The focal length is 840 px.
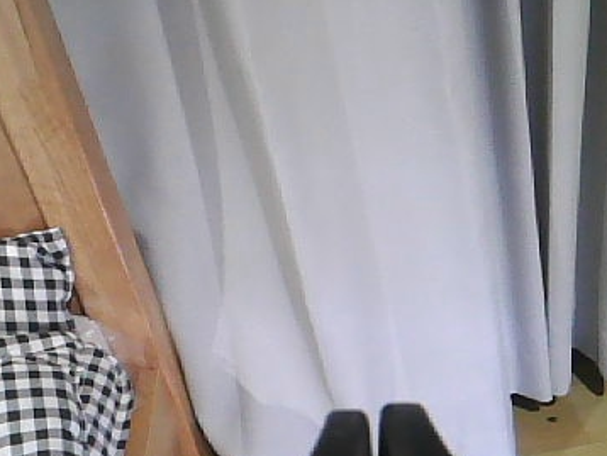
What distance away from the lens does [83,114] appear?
2.797 feet

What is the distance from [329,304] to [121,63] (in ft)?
1.144

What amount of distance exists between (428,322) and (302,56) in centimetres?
36.6

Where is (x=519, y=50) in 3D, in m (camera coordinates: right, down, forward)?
(0.255, -0.210, 0.984)

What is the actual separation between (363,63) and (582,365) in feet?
2.441

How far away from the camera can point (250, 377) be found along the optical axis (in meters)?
1.024

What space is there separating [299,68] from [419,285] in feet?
1.002

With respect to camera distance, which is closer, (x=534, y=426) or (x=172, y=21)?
(x=172, y=21)

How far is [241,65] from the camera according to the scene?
0.849 m

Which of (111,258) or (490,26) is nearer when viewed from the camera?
(111,258)

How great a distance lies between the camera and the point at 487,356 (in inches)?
41.56

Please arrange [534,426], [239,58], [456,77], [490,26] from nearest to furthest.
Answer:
[239,58], [456,77], [490,26], [534,426]

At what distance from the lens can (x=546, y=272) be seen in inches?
46.37

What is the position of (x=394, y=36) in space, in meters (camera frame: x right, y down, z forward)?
(0.096, -0.202, 0.888)

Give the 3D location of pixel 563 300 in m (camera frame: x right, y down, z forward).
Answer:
(0.379, 0.106, 1.200)

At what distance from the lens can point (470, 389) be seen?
1074mm

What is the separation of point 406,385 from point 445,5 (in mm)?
472

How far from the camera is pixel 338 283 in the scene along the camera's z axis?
97.1cm

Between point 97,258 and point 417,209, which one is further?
point 417,209

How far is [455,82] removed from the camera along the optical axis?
911mm

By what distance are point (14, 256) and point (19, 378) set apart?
0.151m

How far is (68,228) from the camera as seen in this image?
34.09 inches

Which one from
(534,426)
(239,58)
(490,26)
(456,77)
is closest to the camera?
(239,58)
